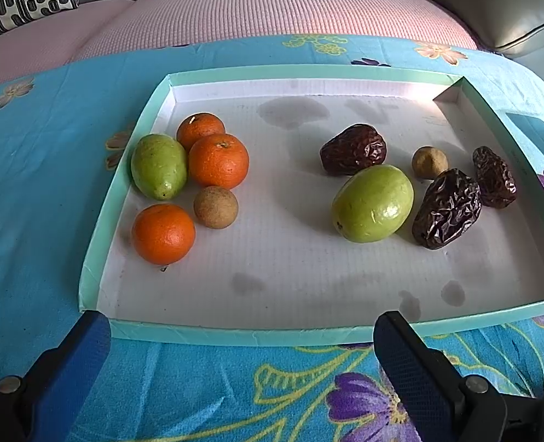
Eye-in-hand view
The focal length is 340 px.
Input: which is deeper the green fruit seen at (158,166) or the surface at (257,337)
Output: My answer is the green fruit seen at (158,166).
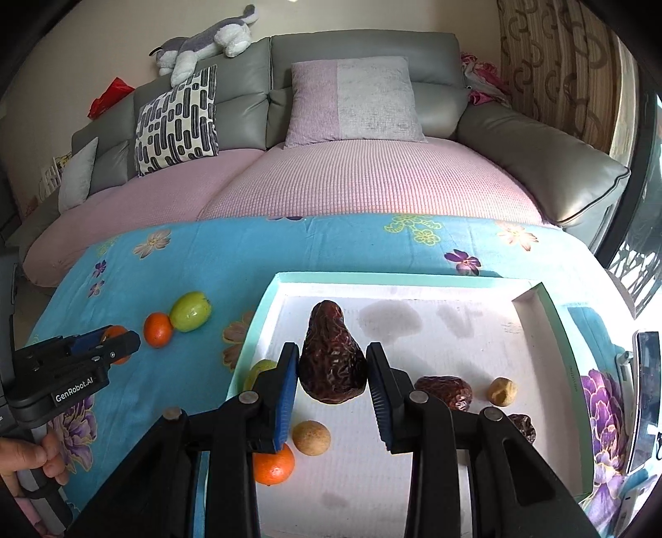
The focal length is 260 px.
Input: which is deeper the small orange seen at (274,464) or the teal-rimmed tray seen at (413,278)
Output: My answer is the teal-rimmed tray.
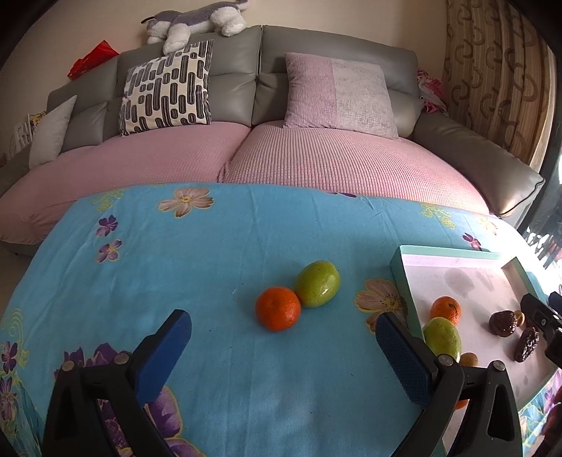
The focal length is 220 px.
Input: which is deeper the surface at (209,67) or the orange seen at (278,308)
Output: My answer is the surface at (209,67).
